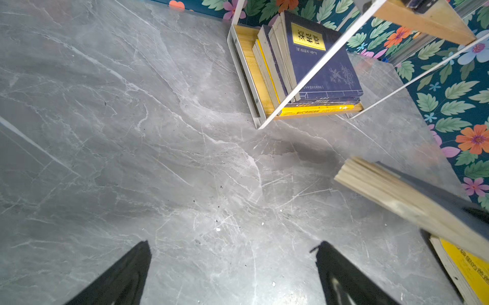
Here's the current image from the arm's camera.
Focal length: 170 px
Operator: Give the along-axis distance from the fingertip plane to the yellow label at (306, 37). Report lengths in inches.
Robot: The axial distance from the jaws to the yellow label at (306, 37) is 11.1 in.
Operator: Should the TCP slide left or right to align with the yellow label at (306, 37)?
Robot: With the gripper as reference, the yellow label at (306, 37) sits to the right.
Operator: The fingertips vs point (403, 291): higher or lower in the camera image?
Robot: The fingertips are higher in the camera image.
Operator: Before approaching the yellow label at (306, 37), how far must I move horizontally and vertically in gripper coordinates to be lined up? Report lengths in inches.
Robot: The sideways and vertical offset from the gripper's axis to the yellow label at (306, 37) is 5.0 in right and 4.9 in up.
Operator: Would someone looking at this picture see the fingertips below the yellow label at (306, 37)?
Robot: Yes.
